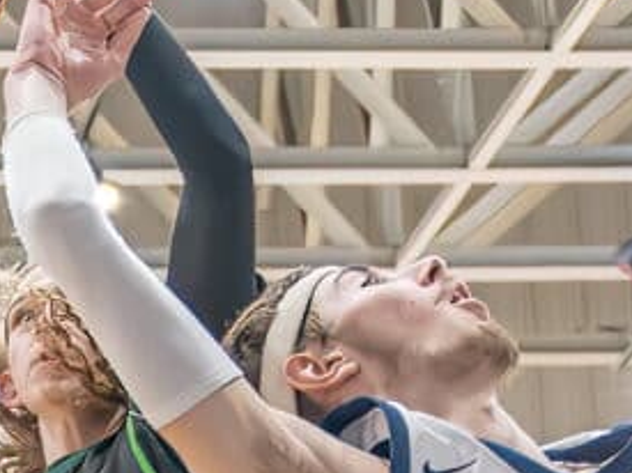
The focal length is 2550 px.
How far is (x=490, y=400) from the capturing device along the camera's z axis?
3189 millimetres

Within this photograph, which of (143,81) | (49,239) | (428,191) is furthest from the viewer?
(428,191)

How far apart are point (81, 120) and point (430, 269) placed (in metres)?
8.96

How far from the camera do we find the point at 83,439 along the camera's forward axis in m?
4.01

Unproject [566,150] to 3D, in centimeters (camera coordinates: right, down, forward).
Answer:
(121, -41, 1231)

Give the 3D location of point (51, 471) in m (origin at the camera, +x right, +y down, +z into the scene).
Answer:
(-0.41, 0.36, 3.93)

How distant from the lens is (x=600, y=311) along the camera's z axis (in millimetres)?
16463

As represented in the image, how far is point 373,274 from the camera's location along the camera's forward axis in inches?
132

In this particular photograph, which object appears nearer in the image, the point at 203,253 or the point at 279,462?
the point at 279,462

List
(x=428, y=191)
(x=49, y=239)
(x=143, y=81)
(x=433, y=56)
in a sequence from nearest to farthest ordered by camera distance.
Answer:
(x=49, y=239), (x=143, y=81), (x=433, y=56), (x=428, y=191)

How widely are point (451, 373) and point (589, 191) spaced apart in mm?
13251

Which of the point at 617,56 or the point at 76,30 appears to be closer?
the point at 76,30

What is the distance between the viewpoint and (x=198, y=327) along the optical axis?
9.15 feet

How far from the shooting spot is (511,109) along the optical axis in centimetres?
1138

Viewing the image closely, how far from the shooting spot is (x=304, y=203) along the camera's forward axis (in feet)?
42.6

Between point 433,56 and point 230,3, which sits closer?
point 433,56

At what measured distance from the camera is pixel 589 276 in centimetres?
1383

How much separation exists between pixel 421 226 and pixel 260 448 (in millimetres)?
10276

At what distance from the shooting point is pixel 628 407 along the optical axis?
16596mm

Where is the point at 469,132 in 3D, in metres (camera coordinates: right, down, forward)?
(0.73, -0.50, 12.17)

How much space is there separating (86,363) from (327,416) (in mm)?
921

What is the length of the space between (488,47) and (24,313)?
270 inches

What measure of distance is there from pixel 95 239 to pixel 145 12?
0.54 meters
